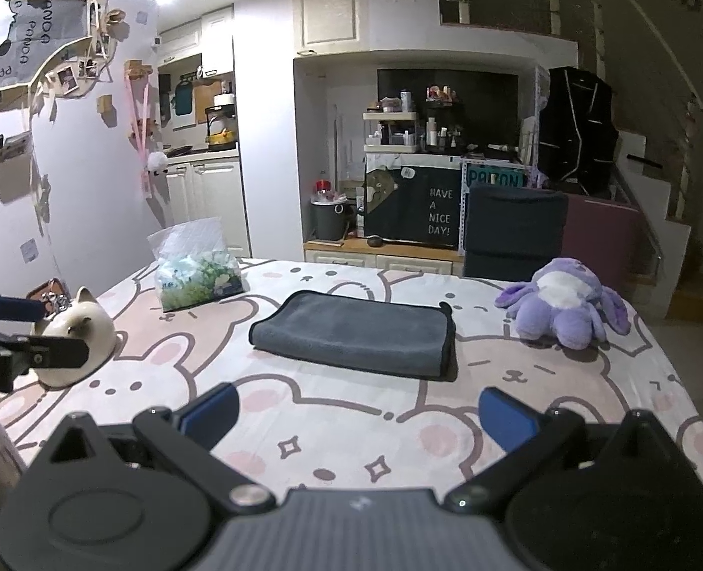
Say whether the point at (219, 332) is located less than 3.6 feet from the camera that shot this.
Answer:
Yep.
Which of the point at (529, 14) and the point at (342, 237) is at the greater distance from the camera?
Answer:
The point at (342, 237).
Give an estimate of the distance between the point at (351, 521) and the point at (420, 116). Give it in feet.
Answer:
About 8.0 feet.
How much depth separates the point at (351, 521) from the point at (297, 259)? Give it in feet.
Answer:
About 8.5 feet.
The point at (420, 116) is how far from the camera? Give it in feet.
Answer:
About 7.1 feet.
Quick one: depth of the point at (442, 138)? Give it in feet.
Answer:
About 6.9 feet.
